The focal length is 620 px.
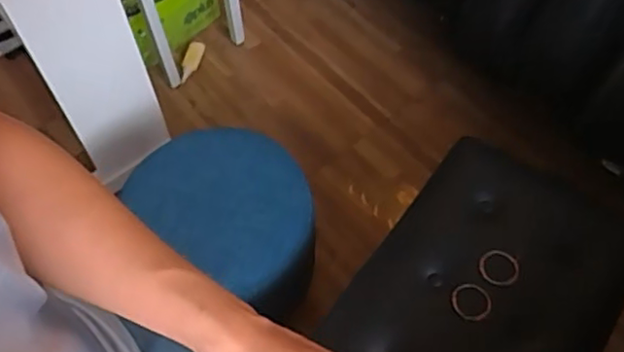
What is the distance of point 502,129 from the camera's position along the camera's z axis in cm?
175.9

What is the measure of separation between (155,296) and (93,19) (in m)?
1.187

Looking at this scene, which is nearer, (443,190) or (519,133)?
(443,190)

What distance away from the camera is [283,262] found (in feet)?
4.082

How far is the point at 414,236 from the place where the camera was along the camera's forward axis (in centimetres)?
105.4

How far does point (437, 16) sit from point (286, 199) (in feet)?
3.030

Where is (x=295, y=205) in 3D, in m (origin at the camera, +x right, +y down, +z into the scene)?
(-0.031, 0.058, 1.220)

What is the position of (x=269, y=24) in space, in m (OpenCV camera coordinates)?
(-0.154, -0.552, 2.268)

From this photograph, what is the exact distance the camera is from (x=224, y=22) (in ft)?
7.364

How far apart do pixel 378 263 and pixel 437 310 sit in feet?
0.406

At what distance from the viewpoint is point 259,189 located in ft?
4.054

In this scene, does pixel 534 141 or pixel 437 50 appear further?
pixel 437 50

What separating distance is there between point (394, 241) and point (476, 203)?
6.31 inches

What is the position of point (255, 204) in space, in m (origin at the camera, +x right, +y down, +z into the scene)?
(-0.113, 0.057, 1.230)

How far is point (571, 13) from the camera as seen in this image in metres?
1.506

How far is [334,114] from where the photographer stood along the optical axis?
1946mm

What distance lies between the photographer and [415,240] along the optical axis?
3.450 ft

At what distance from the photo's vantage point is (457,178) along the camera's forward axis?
1.109 meters

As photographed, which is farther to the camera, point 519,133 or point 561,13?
point 519,133

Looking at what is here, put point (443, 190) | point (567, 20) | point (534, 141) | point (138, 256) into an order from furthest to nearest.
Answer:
1. point (534, 141)
2. point (567, 20)
3. point (443, 190)
4. point (138, 256)

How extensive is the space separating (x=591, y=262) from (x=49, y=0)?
1226 millimetres

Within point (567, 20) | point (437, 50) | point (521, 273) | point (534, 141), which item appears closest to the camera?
point (521, 273)

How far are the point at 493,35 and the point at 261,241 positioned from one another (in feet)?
3.035
